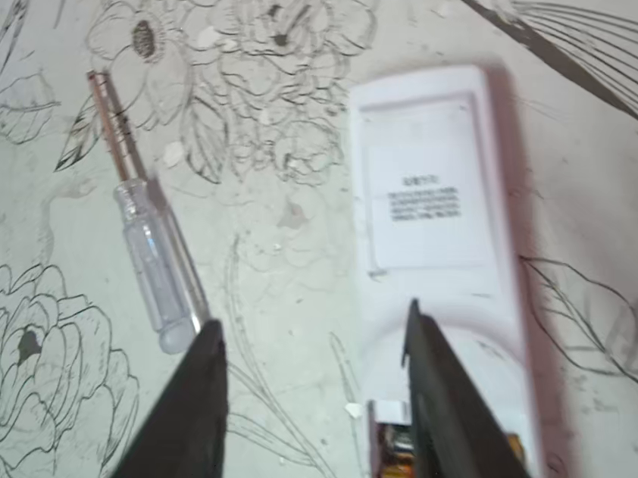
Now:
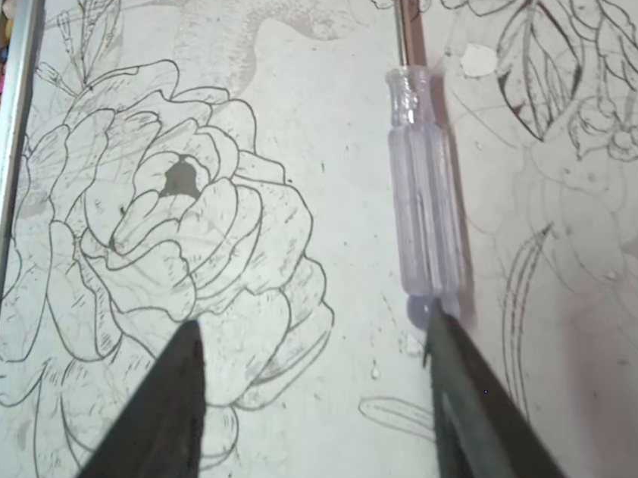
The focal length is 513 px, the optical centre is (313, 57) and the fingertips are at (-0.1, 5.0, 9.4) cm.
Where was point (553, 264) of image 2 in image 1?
[246, 261]
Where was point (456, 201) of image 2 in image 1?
[182, 254]
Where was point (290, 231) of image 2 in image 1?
[99, 338]
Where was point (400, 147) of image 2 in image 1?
[136, 239]
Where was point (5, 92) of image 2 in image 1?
out of view
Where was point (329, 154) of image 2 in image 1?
[108, 269]
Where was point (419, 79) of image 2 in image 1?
[140, 187]
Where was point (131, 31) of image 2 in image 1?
out of view
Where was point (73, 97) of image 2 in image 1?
out of view
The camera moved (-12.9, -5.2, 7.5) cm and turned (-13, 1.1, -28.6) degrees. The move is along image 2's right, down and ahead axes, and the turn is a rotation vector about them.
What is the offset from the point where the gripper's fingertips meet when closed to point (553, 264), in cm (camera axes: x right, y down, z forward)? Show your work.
In image 1: (246, 261)
Lens distortion: small
With the camera's turn undone = (246, 261) rotated by (13, -1.1, 28.6) degrees = (182, 85)
Parallax in x = 182 - 553 = -371 px
Pixels from centre = 182 - 313 = -131 px
Depth = (focal length · move right - pixels from centre · move ahead) / parallax = (513 · (-12.9) - (-131) · 7.5) / (-371) = (-6617.7 - (-982.5)) / (-371) = -5635.2 / (-371) = 15.2 cm
Right of the camera ≈ 7.1 cm
Down from the camera ≈ 5.8 cm
From the fingertips = (right, down, depth) - fingertips = (7.1, 5.8, 15.2) - (-0.1, 5.0, 9.4) = (7.2, 0.8, 5.8) cm
Between the fingers? no
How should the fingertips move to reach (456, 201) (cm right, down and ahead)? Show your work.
In image 1: (182, 254)
Lens distortion: small
With the camera's turn undone = (182, 254) rotated by (13, -1.1, 28.6) degrees = (130, 50)
Parallax in x = 130 - 456 = -326 px
Pixels from centre = 130 - 313 = -183 px
Depth = (focal length · move right - pixels from centre · move ahead) / parallax = (513 · (-12.9) - (-183) · 7.5) / (-326) = (-6617.7 - (-1372.5)) / (-326) = -5245.2 / (-326) = 16.1 cm
Right of the camera ≈ 4.5 cm
Down from the camera ≈ 4.3 cm
From the fingertips = (right, down, depth) - fingertips = (4.5, 4.3, 16.1) - (-0.1, 5.0, 9.4) = (4.6, -0.7, 6.7) cm
Between the fingers? no
